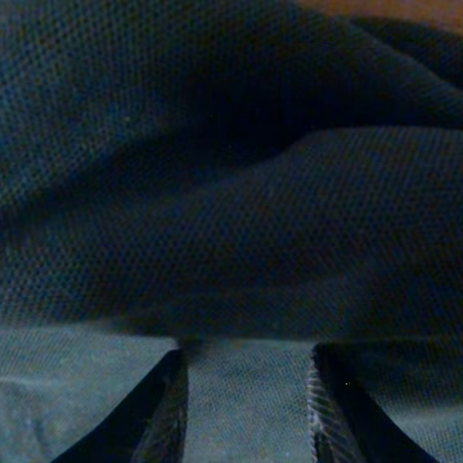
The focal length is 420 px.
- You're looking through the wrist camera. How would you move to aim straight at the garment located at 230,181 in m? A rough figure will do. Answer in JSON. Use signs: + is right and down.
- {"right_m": 0.00, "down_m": -0.05}
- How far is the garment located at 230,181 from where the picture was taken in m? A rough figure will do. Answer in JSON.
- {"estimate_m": 0.07}
